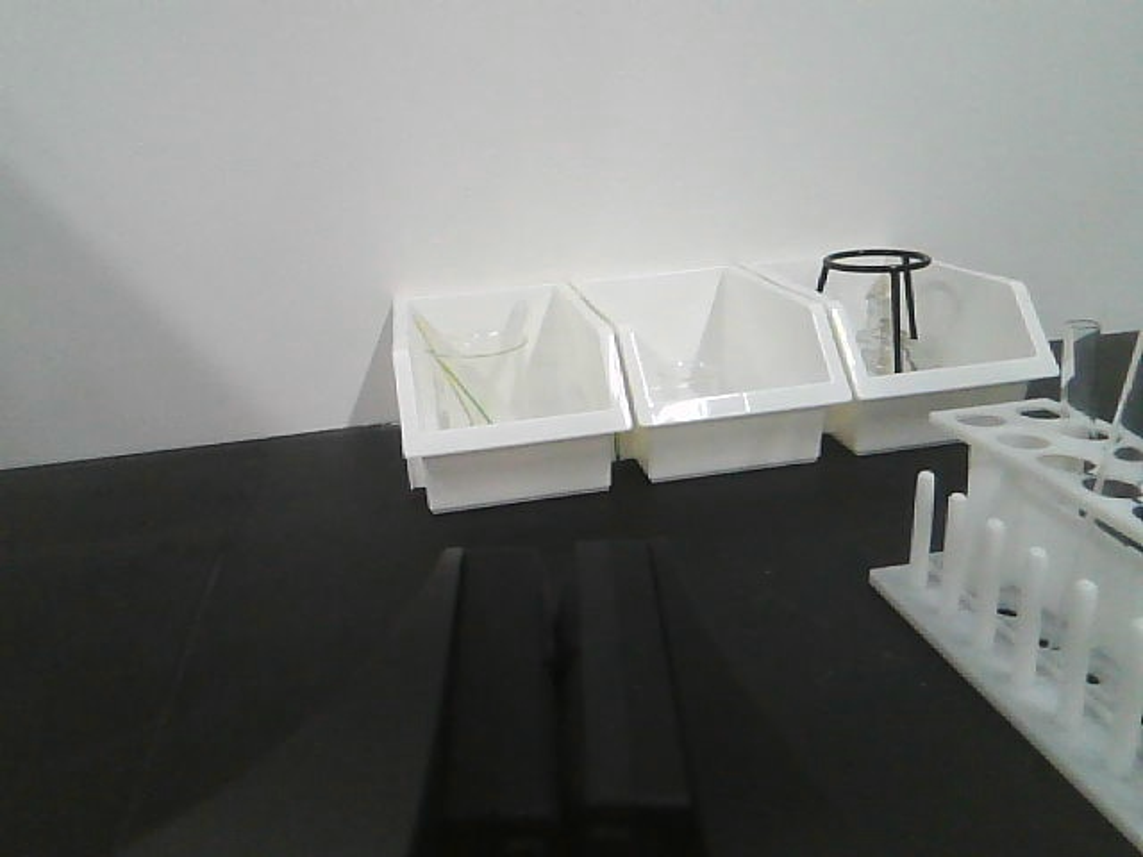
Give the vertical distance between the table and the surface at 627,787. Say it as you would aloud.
Nine inches.
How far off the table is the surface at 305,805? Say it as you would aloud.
Nine inches.
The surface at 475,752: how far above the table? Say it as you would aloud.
Nine inches.
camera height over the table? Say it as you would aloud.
Eleven inches.
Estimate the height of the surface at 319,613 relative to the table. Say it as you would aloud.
Zero inches.
